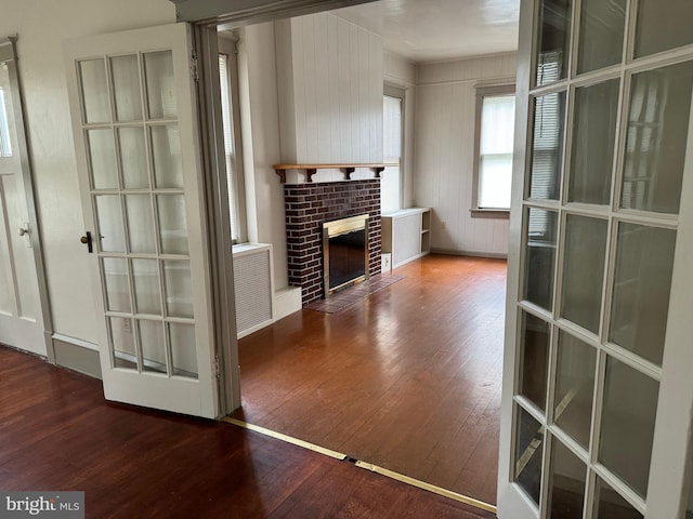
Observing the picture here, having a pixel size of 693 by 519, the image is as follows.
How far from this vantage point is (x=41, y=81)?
9.68 ft

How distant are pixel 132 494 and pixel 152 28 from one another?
2149mm

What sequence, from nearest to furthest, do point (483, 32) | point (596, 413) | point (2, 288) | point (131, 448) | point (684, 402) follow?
point (684, 402), point (596, 413), point (131, 448), point (2, 288), point (483, 32)

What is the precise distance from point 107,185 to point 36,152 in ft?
2.90

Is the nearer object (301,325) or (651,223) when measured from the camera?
(651,223)

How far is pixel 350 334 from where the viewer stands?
13.2ft

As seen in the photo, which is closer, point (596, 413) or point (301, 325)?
point (596, 413)

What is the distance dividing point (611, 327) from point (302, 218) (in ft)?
11.5

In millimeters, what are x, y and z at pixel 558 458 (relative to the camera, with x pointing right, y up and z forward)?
(694, -655, 1572)

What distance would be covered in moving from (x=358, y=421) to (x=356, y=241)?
311cm

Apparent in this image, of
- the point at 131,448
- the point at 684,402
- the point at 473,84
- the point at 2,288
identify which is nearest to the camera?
the point at 684,402

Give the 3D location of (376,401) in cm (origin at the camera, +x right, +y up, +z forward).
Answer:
(18, -85, 286)

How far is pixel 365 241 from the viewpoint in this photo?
18.7 ft

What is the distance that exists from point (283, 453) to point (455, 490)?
83cm

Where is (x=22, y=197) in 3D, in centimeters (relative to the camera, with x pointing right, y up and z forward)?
(-225, 43, 333)

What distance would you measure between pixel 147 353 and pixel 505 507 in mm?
2034

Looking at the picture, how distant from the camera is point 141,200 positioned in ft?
8.46

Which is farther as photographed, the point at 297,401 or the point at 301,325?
the point at 301,325

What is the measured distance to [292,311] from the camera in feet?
15.0

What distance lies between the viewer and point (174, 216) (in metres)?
2.53

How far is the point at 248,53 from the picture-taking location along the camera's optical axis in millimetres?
4004

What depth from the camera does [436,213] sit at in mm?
7496

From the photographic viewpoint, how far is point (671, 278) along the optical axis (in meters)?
1.13
